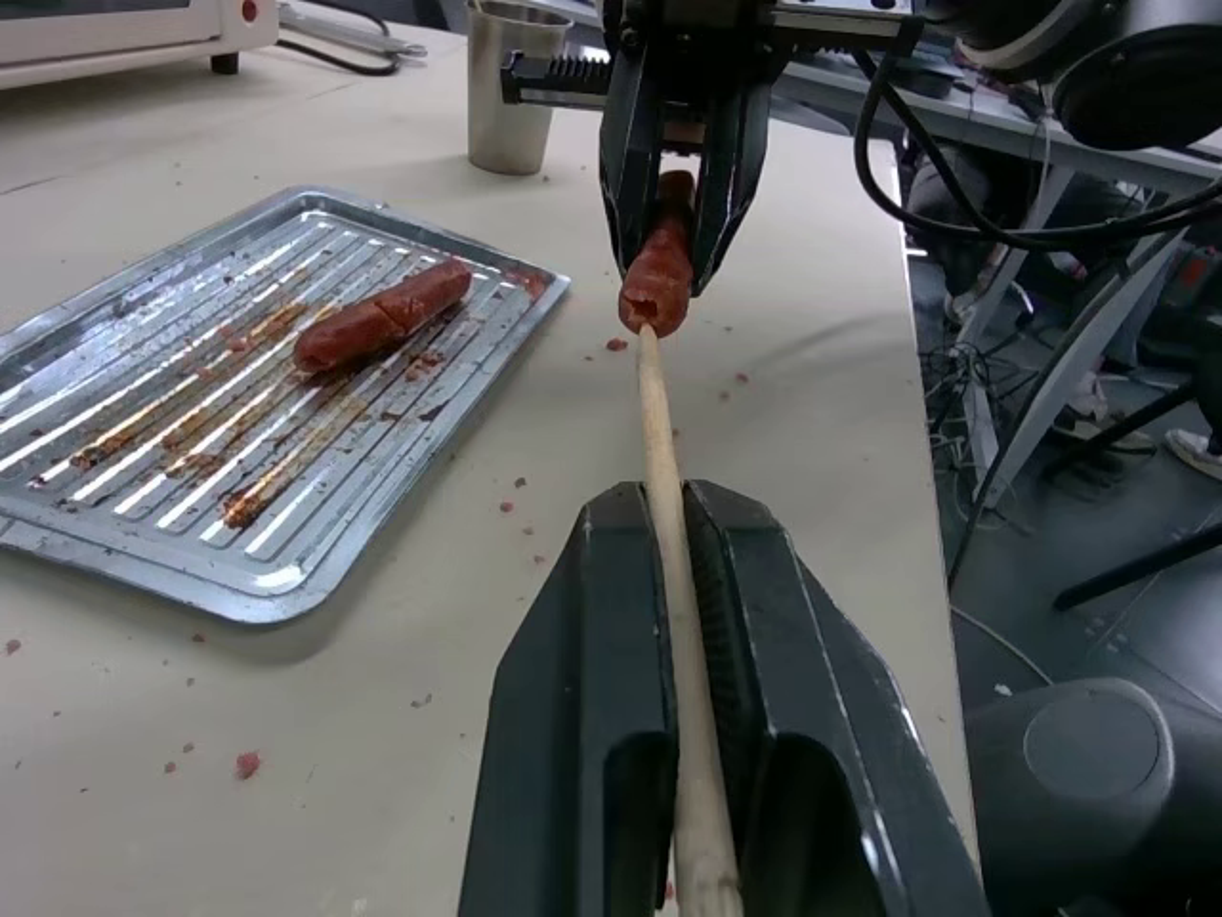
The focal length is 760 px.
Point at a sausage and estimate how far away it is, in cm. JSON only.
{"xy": [384, 319], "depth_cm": 27.9}
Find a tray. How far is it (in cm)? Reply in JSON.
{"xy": [180, 467], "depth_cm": 21.7}
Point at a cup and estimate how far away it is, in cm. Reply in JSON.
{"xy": [506, 134], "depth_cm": 46.8}
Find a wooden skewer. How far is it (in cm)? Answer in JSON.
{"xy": [707, 870], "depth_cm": 6.2}
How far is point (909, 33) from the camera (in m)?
0.198
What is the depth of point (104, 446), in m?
0.219
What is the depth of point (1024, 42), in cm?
26.8
